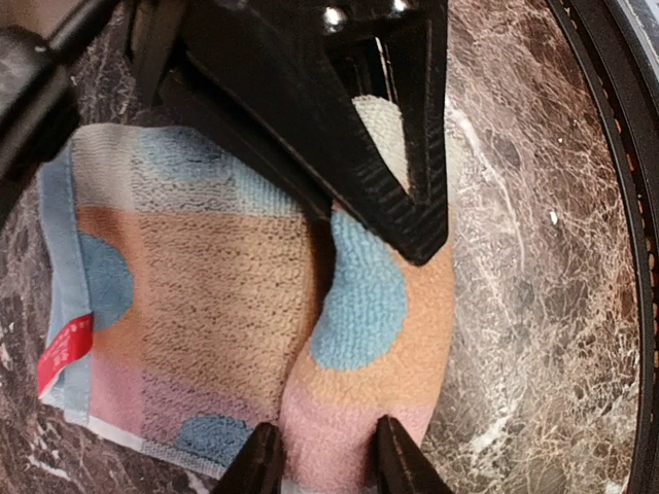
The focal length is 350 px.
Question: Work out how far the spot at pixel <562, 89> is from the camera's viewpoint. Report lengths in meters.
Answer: It's 0.120 m away.

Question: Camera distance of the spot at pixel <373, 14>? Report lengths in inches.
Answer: Somewhere near 2.5 in.

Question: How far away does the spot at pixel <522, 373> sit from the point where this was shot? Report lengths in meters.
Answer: 0.117 m or so.

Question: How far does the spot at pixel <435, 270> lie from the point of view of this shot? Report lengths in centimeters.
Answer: Looks like 9.2 cm.

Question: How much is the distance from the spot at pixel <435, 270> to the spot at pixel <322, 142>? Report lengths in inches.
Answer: Approximately 1.9 in.

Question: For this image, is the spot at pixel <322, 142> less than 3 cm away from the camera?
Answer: no

